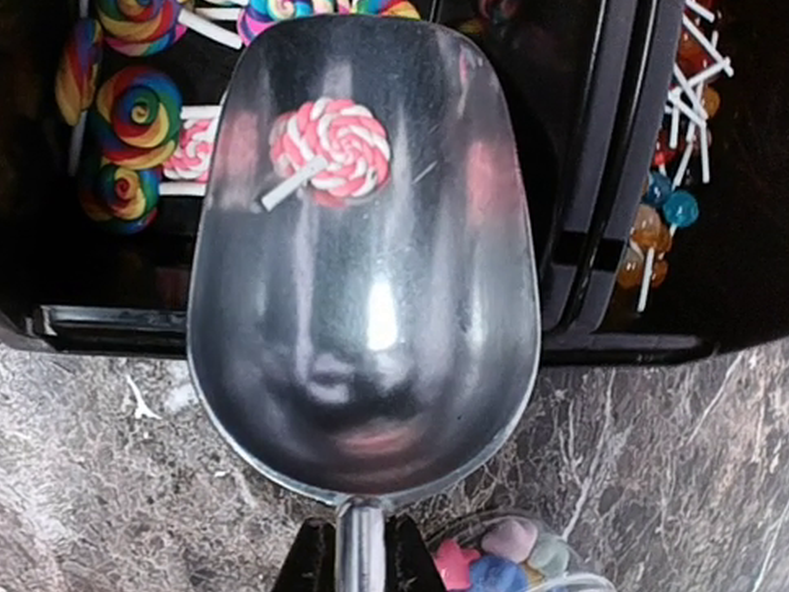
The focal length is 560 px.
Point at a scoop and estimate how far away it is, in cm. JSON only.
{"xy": [362, 333], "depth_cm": 9.4}
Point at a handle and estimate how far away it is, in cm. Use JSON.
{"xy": [362, 517], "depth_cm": 7.5}
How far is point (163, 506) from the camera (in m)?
0.172
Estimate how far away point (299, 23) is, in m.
0.109
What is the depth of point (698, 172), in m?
0.188
